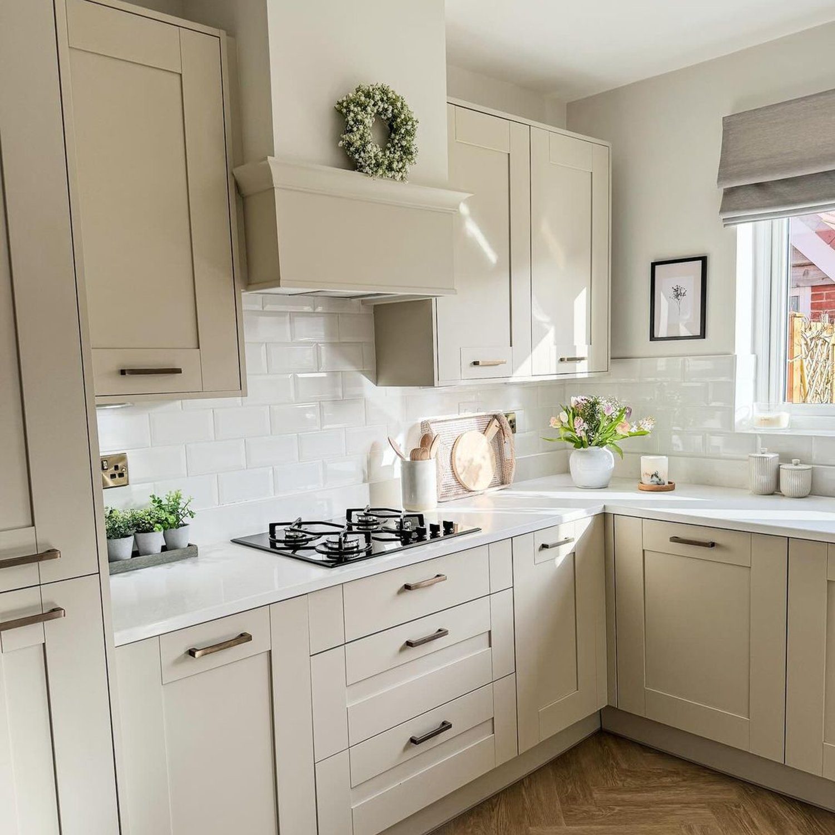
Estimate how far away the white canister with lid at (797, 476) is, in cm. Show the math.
Edges: (795, 459), (795, 498)
Actual size ≈ 14.4 cm
Size in pixels = 498 − 459 = 39 px
Focal length ≈ 770 px
Depth = focal length × actual size / size in pixels = 770 × 14.4 / 39 = 284.3 cm
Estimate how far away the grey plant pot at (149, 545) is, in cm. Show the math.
Edges: (134, 543), (164, 543)
Actual size ≈ 8.1 cm
Size in pixels = 164 − 134 = 30 px
Depth = focal length × actual size / size in pixels = 770 × 8.1 / 30 = 207.9 cm
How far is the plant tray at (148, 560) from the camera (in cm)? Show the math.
Edges: (108, 566), (198, 548)
Actual size ≈ 25.0 cm
Size in pixels = √((198 − 108)² + (566 − 548)²) = 92 px
Depth = focal length × actual size / size in pixels = 770 × 25.0 / 92 = 209.2 cm
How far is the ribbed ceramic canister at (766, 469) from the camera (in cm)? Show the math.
Edges: (764, 448), (764, 495)
Actual size ≈ 18.0 cm
Size in pixels = 495 − 448 = 47 px
Depth = focal length × actual size / size in pixels = 770 × 18.0 / 47 = 294.9 cm
